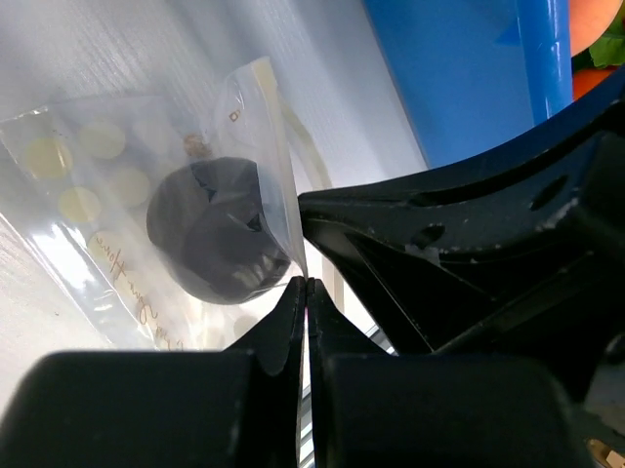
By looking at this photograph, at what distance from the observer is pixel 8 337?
0.187m

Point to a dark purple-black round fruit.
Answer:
(217, 232)

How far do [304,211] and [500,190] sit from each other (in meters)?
0.070

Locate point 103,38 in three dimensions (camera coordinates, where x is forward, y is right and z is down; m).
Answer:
(0.162, -0.091, -0.086)

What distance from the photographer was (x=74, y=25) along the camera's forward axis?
0.156 metres

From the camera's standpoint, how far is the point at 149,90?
0.587 feet

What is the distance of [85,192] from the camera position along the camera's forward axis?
181 mm

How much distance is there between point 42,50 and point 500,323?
0.192m

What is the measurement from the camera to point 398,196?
0.118 m

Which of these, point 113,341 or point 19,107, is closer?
point 19,107

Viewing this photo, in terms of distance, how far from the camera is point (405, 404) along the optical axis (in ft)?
0.105

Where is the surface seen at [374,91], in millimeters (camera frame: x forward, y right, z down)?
(248, 40, -96)

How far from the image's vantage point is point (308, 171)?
0.241m

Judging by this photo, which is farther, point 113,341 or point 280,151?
point 113,341

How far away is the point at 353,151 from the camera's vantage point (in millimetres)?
258

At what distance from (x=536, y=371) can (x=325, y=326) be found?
0.065 meters

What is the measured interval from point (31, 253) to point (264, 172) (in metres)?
0.124

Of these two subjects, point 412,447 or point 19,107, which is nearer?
point 412,447
